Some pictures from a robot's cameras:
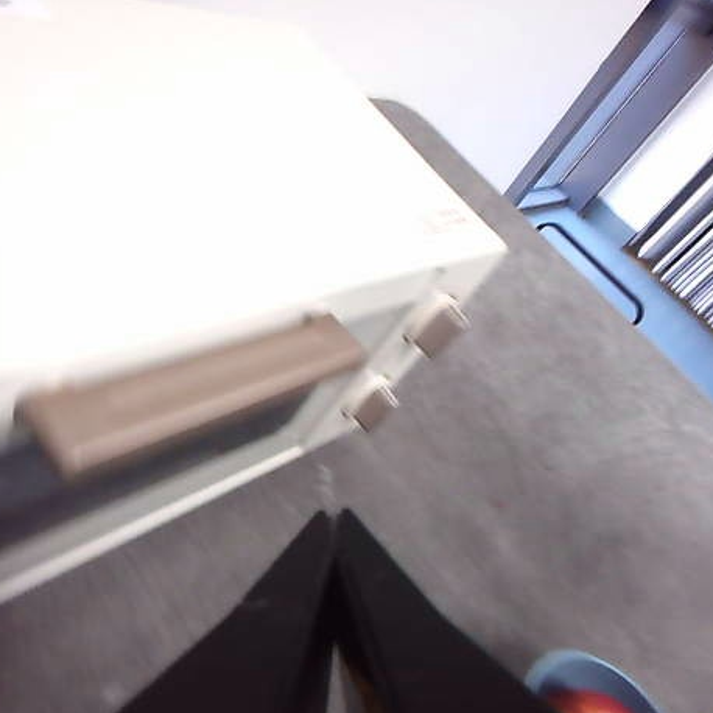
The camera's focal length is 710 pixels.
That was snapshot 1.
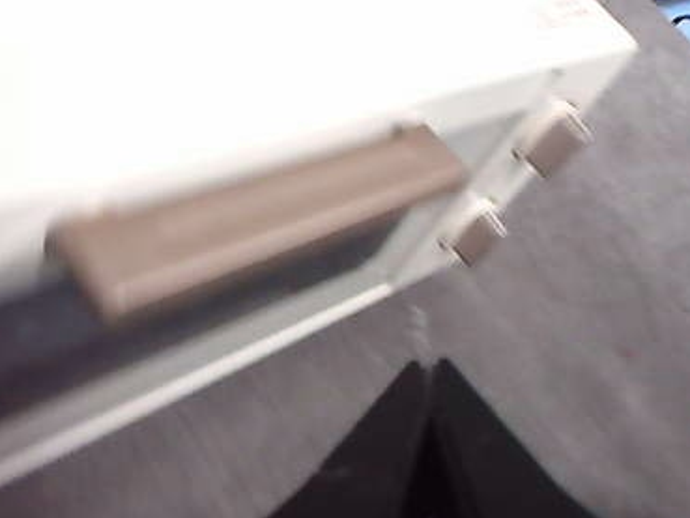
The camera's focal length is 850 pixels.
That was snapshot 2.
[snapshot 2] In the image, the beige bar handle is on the left.
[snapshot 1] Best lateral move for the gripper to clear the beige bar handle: right.
